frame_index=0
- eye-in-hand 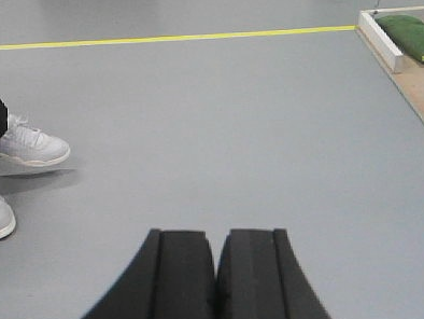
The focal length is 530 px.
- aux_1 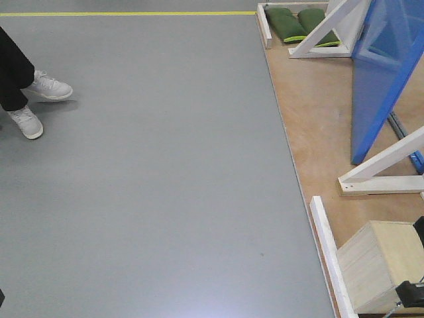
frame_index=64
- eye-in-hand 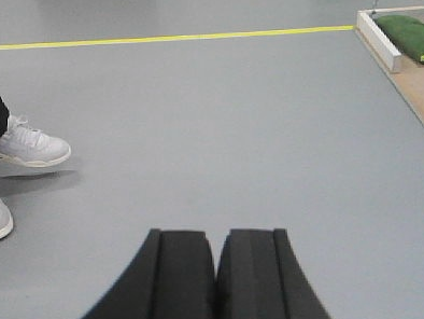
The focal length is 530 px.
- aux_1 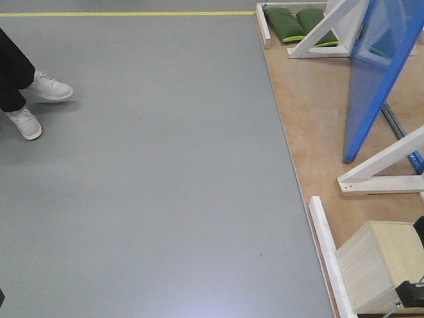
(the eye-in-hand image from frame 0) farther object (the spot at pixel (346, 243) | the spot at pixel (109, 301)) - the spot at pixel (346, 243)
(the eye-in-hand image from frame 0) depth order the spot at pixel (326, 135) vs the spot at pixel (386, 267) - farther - the spot at pixel (326, 135)
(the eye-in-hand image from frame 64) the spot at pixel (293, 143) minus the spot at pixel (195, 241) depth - 157 cm
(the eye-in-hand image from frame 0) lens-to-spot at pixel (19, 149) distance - 155 cm
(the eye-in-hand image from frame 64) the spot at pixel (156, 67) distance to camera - 225 cm
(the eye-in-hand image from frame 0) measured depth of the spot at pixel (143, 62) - 229 cm
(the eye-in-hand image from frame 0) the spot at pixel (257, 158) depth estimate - 165 cm
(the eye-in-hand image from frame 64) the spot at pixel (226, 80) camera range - 212 cm
